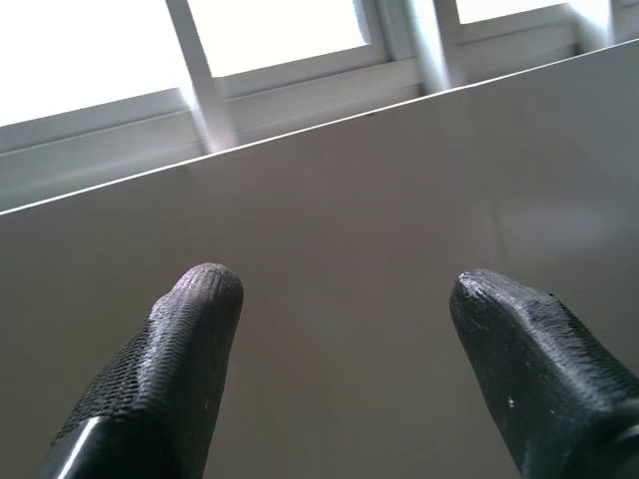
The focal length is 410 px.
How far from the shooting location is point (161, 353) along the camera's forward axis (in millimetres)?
64

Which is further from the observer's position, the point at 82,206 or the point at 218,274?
the point at 82,206

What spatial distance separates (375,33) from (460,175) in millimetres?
160

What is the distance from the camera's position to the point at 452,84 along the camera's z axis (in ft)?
1.111

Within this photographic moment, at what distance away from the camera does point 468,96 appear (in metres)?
0.283

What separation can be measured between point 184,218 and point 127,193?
0.032 meters

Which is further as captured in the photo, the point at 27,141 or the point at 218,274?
the point at 27,141

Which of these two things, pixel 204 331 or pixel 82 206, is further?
pixel 82 206

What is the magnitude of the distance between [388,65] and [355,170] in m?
0.149

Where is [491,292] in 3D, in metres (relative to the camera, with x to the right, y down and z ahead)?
(0.035, 0.011, 0.082)

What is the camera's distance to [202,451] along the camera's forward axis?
2.87 inches

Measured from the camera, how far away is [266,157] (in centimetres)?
24.1

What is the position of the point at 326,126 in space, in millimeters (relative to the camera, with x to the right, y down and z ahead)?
(3, -70, 251)

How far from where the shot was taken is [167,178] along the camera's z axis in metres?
0.224

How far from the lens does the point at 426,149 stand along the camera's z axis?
0.907 ft

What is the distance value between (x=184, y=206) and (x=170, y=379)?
0.180 metres

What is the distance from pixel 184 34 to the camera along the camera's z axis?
26.9 cm

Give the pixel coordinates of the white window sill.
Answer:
(299, 121)
